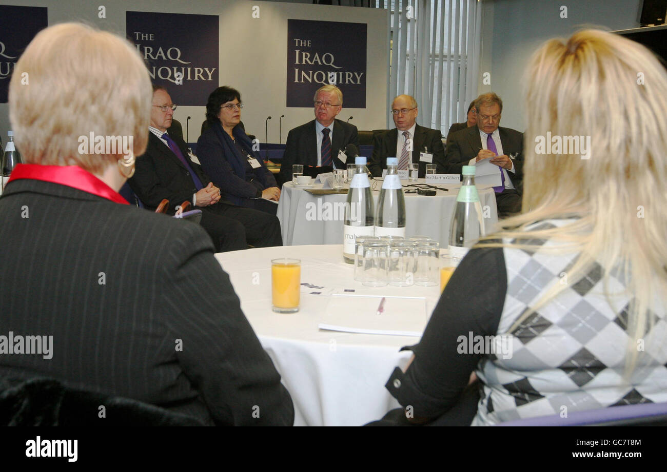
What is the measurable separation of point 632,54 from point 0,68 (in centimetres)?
853

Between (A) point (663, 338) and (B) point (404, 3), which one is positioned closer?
(A) point (663, 338)

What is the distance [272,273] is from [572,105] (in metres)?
0.80

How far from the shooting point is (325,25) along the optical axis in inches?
340

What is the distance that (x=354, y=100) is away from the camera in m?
8.89

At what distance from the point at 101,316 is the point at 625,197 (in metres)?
0.84

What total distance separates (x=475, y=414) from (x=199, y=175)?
147 inches

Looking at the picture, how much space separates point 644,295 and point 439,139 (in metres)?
5.07

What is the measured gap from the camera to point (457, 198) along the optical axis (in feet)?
5.82

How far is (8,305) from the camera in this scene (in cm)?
96

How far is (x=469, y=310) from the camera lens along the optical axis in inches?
36.5

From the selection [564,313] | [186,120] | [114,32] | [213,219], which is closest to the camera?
[564,313]

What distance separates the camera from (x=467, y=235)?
1789 mm

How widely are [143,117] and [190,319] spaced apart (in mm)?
382

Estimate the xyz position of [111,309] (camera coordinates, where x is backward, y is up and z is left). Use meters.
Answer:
(-0.93, -0.12, 0.35)

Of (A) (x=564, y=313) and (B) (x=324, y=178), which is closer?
(A) (x=564, y=313)

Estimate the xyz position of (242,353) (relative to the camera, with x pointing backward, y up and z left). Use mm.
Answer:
(-1022, -203, 156)

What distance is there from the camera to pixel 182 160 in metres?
4.36

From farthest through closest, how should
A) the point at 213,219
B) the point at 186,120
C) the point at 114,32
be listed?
1. the point at 186,120
2. the point at 213,219
3. the point at 114,32

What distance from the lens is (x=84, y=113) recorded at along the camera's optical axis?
97 cm

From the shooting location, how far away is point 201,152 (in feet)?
15.8

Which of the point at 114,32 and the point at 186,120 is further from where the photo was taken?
the point at 186,120

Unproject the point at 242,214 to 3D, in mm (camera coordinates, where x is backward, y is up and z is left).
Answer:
(-4520, 161, 691)
